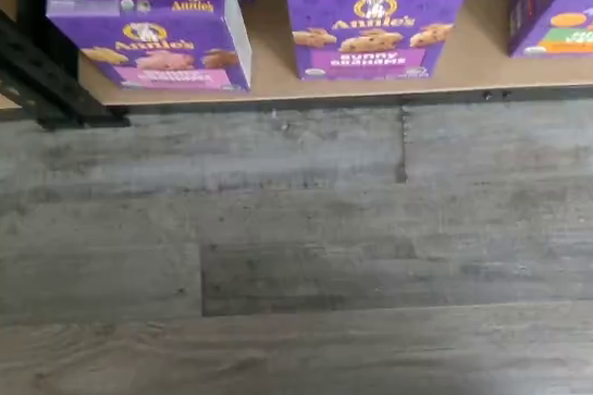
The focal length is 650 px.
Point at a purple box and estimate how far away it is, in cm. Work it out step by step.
Pixel: (353, 34)
Edges: (293, 33), (448, 33)
Apparent size = 448 - 293 = 155 px
Physical size ≈ 13.6 cm
Distance = focal length * physical size / apparent size = 650 * 13.6 / 155 = 57.0 cm
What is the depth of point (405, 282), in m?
0.741
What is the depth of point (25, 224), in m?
0.776
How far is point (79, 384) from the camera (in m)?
0.756
